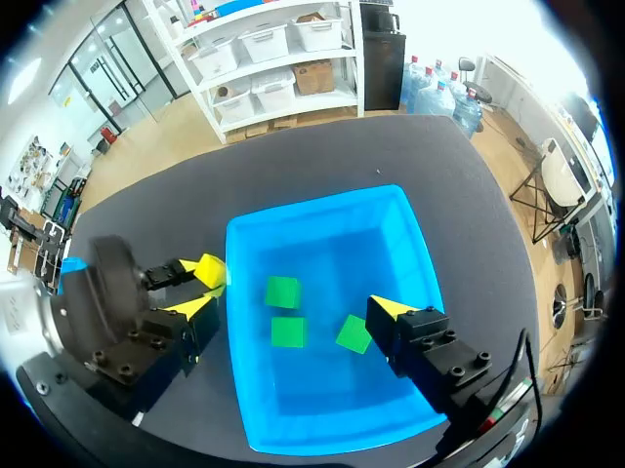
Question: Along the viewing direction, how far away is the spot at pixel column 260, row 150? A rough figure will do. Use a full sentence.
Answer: The spot at pixel column 260, row 150 appears at a camera distance of 33 centimetres.

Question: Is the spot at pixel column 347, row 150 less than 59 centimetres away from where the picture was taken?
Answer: yep

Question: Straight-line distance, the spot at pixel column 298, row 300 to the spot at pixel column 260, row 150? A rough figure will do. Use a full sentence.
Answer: The Euclidean distance from the spot at pixel column 298, row 300 to the spot at pixel column 260, row 150 measures 25 centimetres.

